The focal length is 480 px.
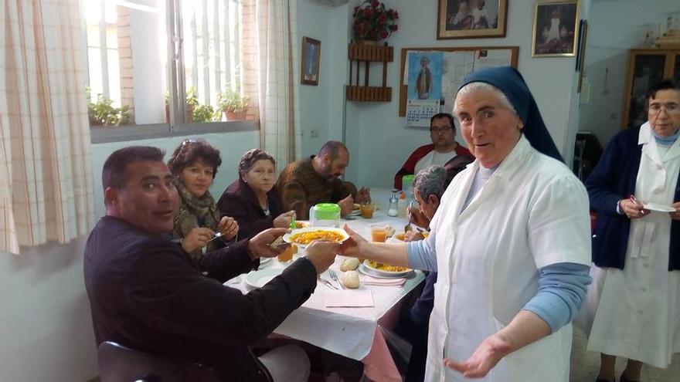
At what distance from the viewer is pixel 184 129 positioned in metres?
3.05

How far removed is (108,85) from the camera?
2635mm

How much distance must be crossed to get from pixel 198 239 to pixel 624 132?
211 cm

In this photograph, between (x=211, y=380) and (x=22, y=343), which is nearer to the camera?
(x=211, y=380)

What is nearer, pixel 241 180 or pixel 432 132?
pixel 241 180

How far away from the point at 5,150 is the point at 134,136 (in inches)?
32.4

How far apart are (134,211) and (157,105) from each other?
1.88 m

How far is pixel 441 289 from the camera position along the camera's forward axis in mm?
1385

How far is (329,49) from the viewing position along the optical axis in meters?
4.70

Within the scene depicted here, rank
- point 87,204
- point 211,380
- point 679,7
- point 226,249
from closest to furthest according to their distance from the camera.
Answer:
point 211,380
point 226,249
point 87,204
point 679,7

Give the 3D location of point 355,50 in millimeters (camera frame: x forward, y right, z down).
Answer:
(4711, 156, -1389)

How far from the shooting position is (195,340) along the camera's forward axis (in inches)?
50.5

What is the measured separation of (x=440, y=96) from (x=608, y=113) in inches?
148

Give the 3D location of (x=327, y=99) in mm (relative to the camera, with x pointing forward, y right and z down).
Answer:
(4730, -126, -905)

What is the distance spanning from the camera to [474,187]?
4.56 ft

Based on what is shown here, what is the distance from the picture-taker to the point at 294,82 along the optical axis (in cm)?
378

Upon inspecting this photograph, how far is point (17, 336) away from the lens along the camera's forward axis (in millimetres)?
2121

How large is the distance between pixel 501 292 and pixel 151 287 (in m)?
0.87

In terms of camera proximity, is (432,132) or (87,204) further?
(432,132)

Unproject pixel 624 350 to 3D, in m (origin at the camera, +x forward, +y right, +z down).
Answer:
(2.42, 1.45, 0.81)

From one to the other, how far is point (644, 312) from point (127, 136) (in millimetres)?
2835

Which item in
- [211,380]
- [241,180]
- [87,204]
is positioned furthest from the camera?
[241,180]

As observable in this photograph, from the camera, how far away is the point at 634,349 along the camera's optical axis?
7.89ft
